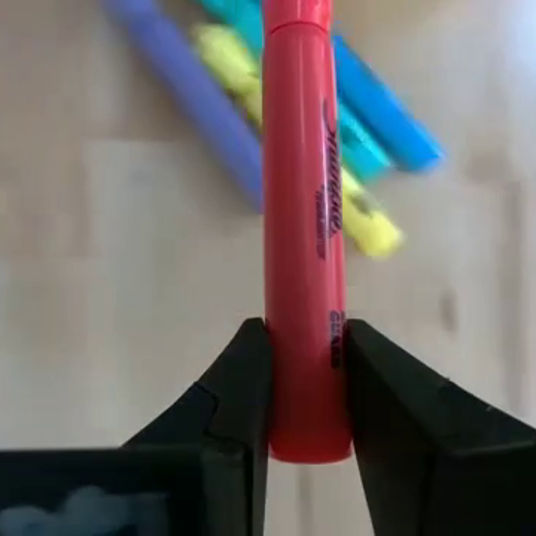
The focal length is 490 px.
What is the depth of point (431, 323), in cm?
24.8
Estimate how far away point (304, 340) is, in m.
0.09
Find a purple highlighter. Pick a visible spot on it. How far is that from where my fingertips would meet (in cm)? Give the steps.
Where the fingertips would meet: at (316, 351), depth ≈ 10.9 cm
Purple highlighter: at (157, 36), depth ≈ 20.2 cm
Forward = object depth − fingertip depth = 20.2 − 10.9 = 9.3 cm
Right of the fingertips ≈ -5.8 cm
Down from the fingertips ≈ -11.5 cm
Total distance = √(forward² + right² + down²) = √(9.3² + (-5.8)² + (-11.5)²) = 15.9 cm
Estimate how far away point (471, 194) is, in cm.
25.2
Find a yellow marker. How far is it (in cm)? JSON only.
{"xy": [371, 230], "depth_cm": 22.9}
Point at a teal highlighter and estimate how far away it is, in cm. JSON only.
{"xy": [371, 166], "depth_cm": 23.3}
